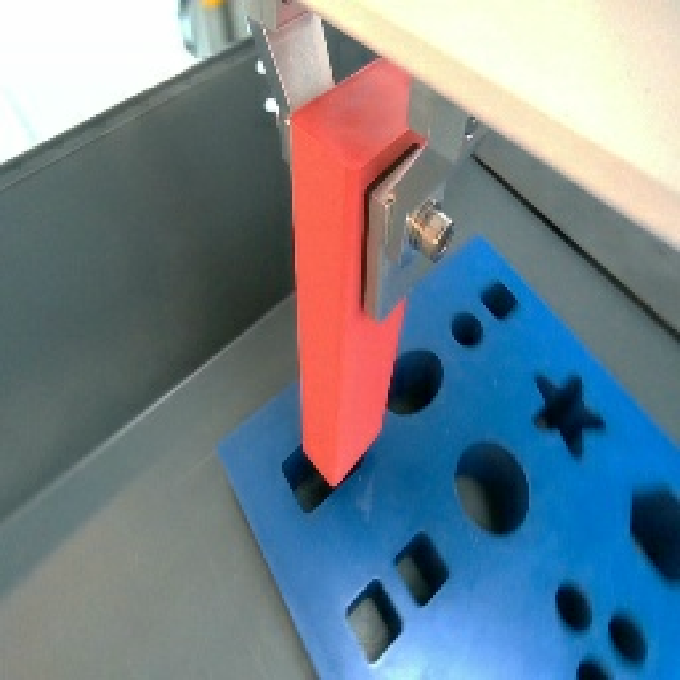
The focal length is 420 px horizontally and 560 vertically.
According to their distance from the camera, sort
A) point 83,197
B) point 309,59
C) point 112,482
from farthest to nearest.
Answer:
point 112,482
point 83,197
point 309,59

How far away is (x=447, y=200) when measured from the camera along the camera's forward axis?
40.9cm

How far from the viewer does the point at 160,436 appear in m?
0.30

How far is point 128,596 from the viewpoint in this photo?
26.0cm

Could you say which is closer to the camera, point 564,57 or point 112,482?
point 564,57

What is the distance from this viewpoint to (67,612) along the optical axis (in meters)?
0.26

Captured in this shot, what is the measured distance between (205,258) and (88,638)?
195mm

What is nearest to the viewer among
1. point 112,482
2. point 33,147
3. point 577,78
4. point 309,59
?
point 577,78

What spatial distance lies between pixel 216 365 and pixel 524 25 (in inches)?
11.64

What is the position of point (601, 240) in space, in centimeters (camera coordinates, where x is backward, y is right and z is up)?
(-36.7, 24.1, 6.7)

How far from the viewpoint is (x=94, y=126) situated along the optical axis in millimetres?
227

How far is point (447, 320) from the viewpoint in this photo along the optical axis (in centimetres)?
28.8

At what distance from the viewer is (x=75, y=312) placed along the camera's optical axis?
0.836ft

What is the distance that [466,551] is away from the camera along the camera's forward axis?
0.739 ft

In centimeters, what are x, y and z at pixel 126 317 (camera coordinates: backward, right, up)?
(-27.7, -13.8, 1.1)

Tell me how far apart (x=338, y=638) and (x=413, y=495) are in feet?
0.23

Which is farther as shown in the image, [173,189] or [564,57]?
[173,189]

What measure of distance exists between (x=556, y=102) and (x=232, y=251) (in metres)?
0.27

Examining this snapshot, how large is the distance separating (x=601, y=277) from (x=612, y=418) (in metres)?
0.15

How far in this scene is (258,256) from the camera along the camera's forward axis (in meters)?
0.33

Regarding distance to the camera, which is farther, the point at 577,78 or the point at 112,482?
the point at 112,482

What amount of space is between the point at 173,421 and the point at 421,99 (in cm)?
26.7

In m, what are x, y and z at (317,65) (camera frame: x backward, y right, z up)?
(-0.124, -0.004, 0.062)
